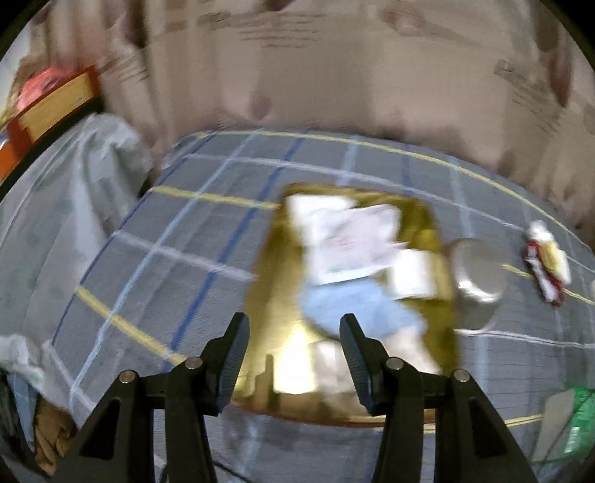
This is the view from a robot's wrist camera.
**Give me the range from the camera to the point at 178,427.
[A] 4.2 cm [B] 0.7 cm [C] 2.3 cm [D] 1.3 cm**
[A] 4.2 cm

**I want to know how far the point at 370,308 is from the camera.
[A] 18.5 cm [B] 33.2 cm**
[A] 18.5 cm

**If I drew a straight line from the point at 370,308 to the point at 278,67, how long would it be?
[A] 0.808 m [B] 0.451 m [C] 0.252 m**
[B] 0.451 m

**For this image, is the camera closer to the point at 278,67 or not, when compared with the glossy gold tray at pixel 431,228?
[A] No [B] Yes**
[A] No

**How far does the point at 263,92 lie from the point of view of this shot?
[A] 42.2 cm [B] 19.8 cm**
[A] 42.2 cm

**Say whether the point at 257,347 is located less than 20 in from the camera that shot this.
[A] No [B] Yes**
[B] Yes

